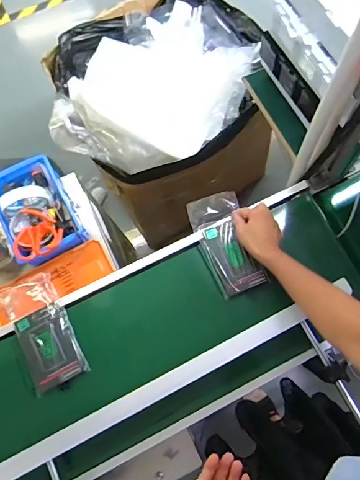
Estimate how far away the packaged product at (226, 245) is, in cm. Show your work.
Edges: (208, 195), (246, 290)
Physical size ≈ 18.7 cm
Size in pixels = √((246 - 208)² + (290 - 195)²) = 102 px
Focal length ≈ 380 px
Distance = focal length × physical size / size in pixels = 380 × 18.7 / 102 = 69.7 cm
